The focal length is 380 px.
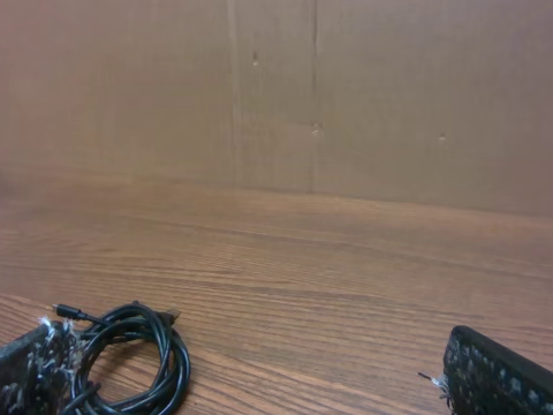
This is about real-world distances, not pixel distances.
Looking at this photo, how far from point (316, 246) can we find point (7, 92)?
79.0 centimetres

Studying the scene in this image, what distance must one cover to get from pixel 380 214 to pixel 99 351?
41.8 cm

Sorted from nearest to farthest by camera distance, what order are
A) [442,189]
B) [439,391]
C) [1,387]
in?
[1,387] < [439,391] < [442,189]

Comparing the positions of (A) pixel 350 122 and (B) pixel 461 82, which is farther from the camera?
(A) pixel 350 122

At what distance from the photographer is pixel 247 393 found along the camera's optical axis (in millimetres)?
298

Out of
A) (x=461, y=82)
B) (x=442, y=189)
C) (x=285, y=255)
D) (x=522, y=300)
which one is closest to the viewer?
(x=522, y=300)

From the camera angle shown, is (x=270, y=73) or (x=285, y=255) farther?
(x=270, y=73)

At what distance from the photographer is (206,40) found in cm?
61.7

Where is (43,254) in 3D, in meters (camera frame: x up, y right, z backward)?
(-0.064, -0.322, -0.503)

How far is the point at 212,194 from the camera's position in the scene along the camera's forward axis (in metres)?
0.674

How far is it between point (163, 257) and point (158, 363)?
0.583 feet

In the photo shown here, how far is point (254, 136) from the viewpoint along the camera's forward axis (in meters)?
0.656

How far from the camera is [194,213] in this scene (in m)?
0.601

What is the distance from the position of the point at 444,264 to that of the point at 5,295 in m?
0.516

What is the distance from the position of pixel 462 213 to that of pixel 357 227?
167 mm

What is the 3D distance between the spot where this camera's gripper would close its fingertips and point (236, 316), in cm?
29.7

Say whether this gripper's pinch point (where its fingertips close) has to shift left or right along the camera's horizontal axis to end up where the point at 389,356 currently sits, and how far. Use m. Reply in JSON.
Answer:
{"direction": "right", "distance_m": 0.102}

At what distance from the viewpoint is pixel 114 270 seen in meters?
0.462

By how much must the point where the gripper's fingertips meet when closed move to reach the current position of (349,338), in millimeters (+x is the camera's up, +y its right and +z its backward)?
(-87, 71, -254)

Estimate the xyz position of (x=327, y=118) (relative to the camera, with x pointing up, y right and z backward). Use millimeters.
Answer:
(143, 82, -602)

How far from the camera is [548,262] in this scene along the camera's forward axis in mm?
447

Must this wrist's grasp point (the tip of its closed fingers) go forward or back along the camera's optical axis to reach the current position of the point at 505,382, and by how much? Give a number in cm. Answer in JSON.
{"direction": "back", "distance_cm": 2.1}

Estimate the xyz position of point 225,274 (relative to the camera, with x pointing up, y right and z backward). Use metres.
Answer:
(-0.081, -0.062, -0.447)

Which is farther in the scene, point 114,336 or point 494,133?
point 494,133

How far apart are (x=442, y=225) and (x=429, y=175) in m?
0.089

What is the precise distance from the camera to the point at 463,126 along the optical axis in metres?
0.543

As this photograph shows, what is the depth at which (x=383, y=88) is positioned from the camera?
1.834ft
